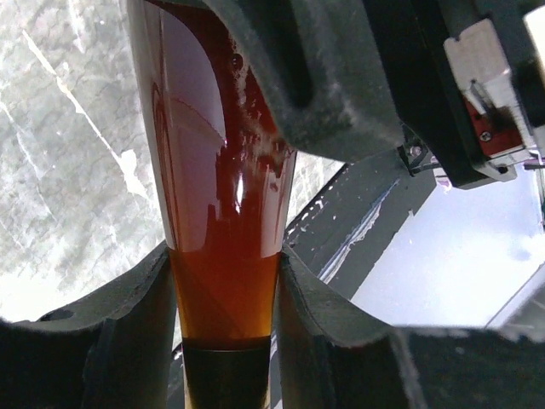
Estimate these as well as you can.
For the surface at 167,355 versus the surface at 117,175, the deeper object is the surface at 117,175.
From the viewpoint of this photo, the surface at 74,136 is 210 millimeters away.
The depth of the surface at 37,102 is 196 millimeters.
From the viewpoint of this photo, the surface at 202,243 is 107 millimeters away.
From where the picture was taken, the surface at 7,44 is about 185 millimeters away.
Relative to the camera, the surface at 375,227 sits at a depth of 413 millimeters.
